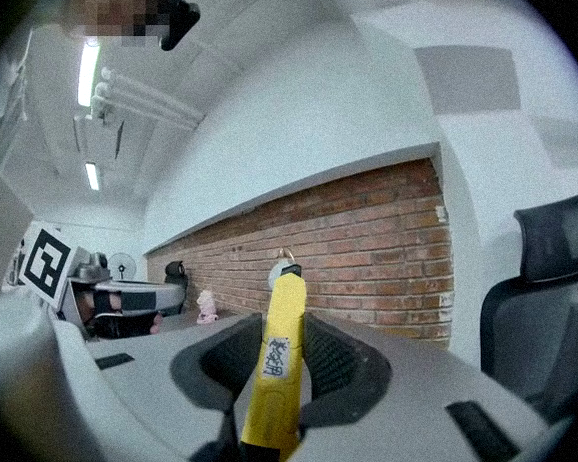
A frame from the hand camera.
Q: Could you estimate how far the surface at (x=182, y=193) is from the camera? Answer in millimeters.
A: 1386 mm
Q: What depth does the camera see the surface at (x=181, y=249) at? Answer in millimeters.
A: 1580 mm
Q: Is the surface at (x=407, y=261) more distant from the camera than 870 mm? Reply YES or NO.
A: NO
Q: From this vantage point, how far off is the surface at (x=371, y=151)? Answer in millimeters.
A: 454 mm
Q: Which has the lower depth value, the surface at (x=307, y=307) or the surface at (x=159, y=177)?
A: The surface at (x=307, y=307)
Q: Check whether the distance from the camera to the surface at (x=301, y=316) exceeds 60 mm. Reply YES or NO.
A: YES
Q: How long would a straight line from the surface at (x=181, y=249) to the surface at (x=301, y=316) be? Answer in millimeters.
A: 1973 mm
